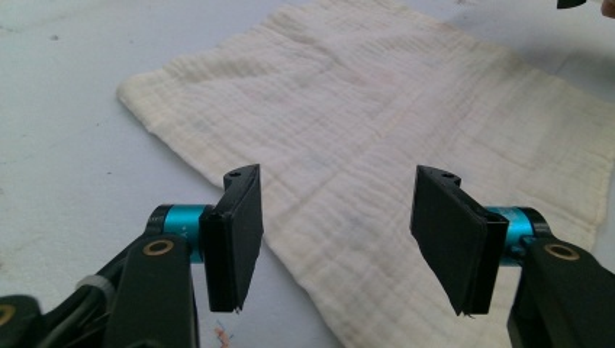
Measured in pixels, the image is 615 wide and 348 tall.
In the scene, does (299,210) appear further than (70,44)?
No

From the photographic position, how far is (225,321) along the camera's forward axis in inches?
5.33

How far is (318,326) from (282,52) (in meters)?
0.21

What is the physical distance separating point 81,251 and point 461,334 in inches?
7.09

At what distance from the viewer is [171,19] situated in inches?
11.16

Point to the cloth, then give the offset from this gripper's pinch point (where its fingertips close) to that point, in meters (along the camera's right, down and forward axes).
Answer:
(405, 123), offset (0.060, -0.043, 0.110)

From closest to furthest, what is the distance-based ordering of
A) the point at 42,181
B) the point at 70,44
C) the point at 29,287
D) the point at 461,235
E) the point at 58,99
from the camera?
the point at 461,235 < the point at 29,287 < the point at 42,181 < the point at 58,99 < the point at 70,44

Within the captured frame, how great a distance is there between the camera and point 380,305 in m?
0.14

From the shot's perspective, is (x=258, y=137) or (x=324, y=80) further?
(x=324, y=80)

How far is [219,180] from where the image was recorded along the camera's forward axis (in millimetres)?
180

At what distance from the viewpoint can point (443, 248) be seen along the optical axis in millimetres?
85

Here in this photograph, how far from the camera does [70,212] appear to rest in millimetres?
159

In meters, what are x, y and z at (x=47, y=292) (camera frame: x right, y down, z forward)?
(-0.113, 0.051, 0.136)

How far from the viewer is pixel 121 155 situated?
0.18 m

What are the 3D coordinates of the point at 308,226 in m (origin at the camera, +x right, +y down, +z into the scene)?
(0.000, 0.028, 0.167)

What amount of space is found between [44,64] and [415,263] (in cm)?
28.7

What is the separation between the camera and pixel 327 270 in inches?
6.03
